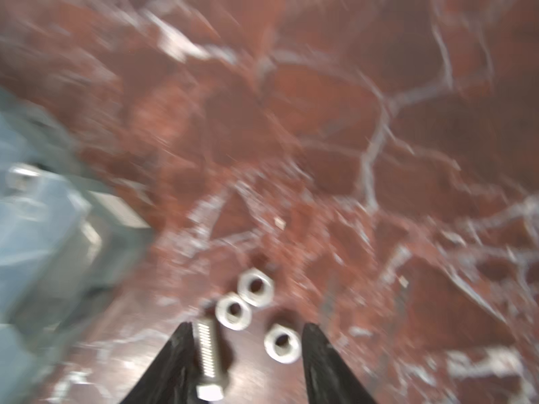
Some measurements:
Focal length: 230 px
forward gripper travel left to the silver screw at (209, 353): 1.8 in.
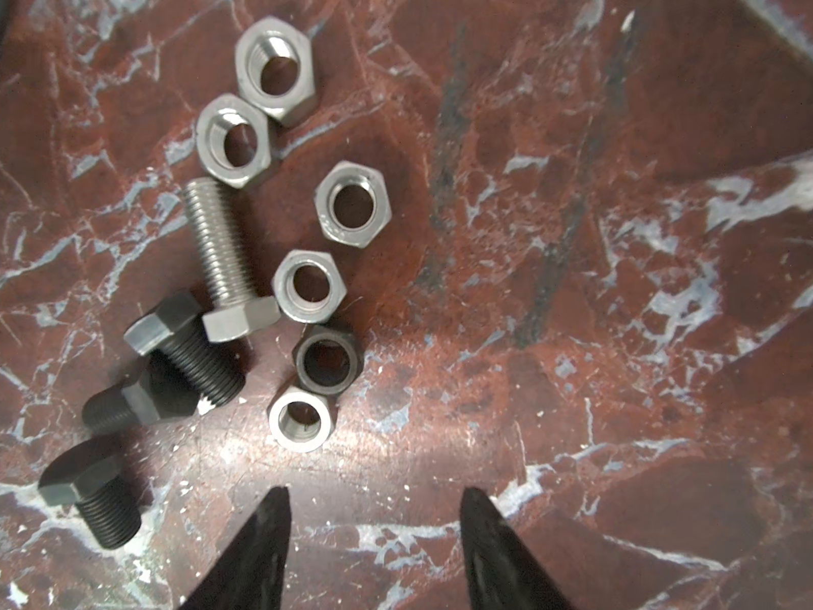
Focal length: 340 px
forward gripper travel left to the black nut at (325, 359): 2.0 in.
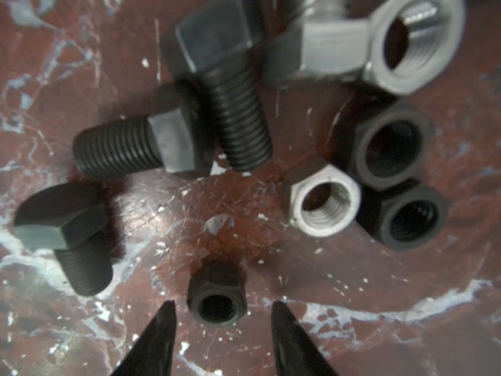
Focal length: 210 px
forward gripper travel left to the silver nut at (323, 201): 0.4 in.
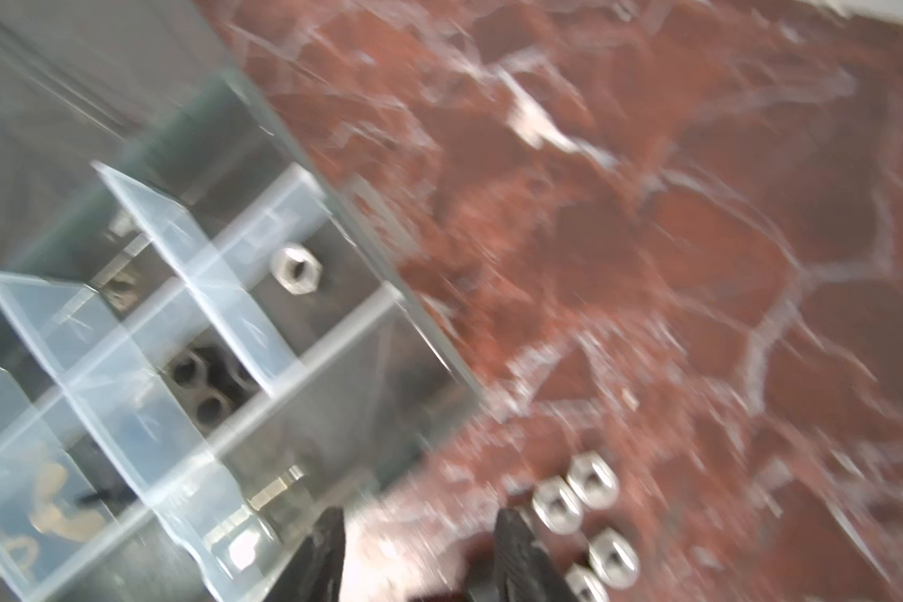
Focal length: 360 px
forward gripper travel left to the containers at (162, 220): 4.7 in.
